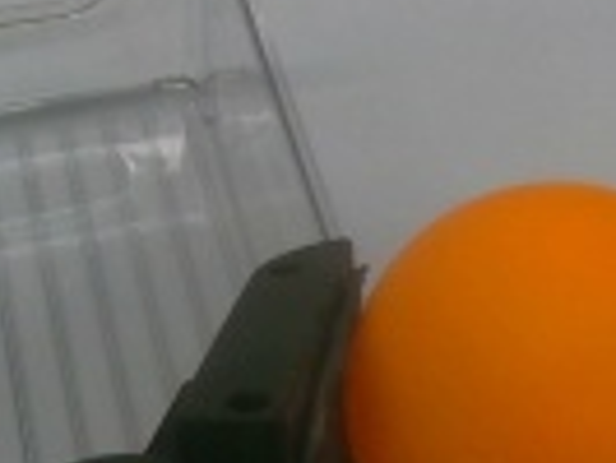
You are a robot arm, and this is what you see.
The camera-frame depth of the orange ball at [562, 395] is 7.2 centimeters.
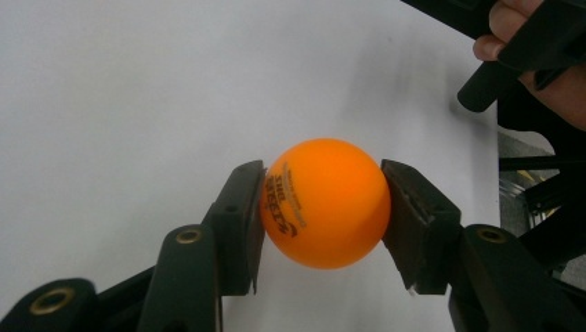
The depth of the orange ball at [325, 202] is 6.9 centimeters.
